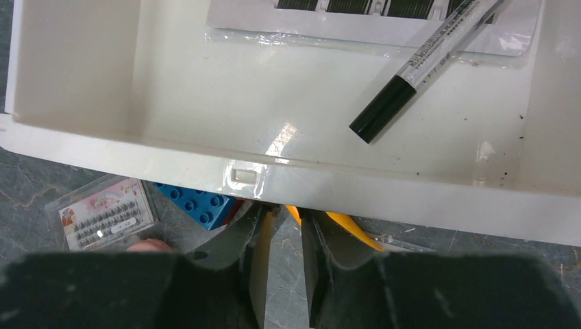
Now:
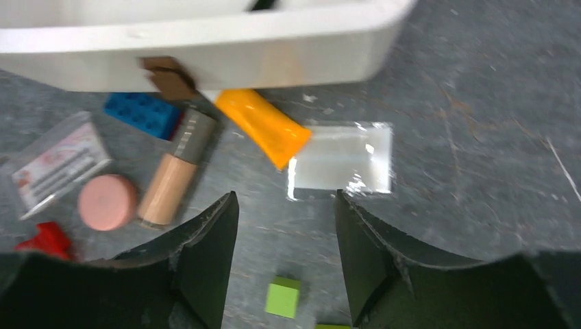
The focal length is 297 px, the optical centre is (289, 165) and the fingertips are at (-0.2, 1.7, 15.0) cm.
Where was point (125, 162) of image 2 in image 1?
[170, 227]
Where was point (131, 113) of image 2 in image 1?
[183, 196]
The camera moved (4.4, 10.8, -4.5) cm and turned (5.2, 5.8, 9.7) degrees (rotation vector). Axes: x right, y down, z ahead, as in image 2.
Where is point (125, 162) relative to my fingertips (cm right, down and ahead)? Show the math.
Same point in image 1: (170, 227)
Lens distortion: small
Corrected for the turn = (170, 227) rotated by (-5.2, -5.8, -9.7) degrees = (145, 283)
Parallax in y = 283 - 162 = 121 px
Pixels from centre = 283 - 165 = 118 px
Depth = (focal length * move down - pixels from centre * move ahead) / parallax = (297 * 10.8 - 118 * (-4.5)) / 121 = (3207.6 - (-531)) / 121 = 3738.6 / 121 = 30.9 cm
Right of the camera ~ -17.2 cm
Down from the camera ~ -0.4 cm
From the fingertips = (right, down, depth) - fingertips = (-17.2, -0.4, 30.9) - (-0.2, 1.7, 15.0) = (-17.0, -2.1, 15.9) cm
If I closed now, would that point be between the fingertips? no
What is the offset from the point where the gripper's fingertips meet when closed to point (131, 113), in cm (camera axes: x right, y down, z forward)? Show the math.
Same point in image 1: (183, 196)
Lens distortion: small
Corrected for the turn = (183, 196) rotated by (-5.2, -5.8, -9.7) degrees = (155, 247)
Parallax in y = 247 - 113 = 134 px
Pixels from centre = 247 - 165 = 82 px
Depth = (focal length * move down - pixels from centre * move ahead) / parallax = (297 * 10.8 - 82 * (-4.5)) / 134 = (3207.6 - (-369)) / 134 = 3576.6 / 134 = 26.7 cm
Right of the camera = (x - centre x) * depth / focal length = (131 - 289) * 26.7 / 297 = -14.2 cm
Down from the camera = (y - centre y) * depth / focal length = (113 - 165) * 26.7 / 297 = -4.7 cm
From the fingertips = (right, down, depth) - fingertips = (-14.2, -4.7, 26.7) - (-0.2, 1.7, 15.0) = (-14.0, -6.4, 11.7) cm
If I closed now, would that point be between the fingertips? no
